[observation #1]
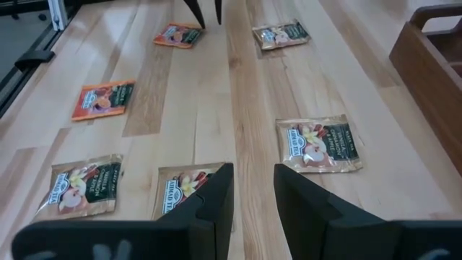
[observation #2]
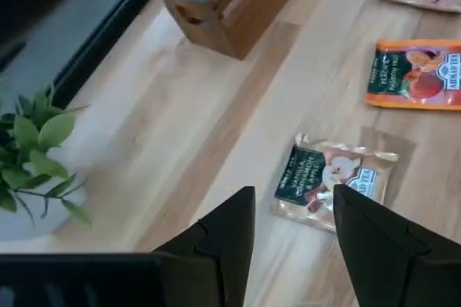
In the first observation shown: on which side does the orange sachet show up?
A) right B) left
B
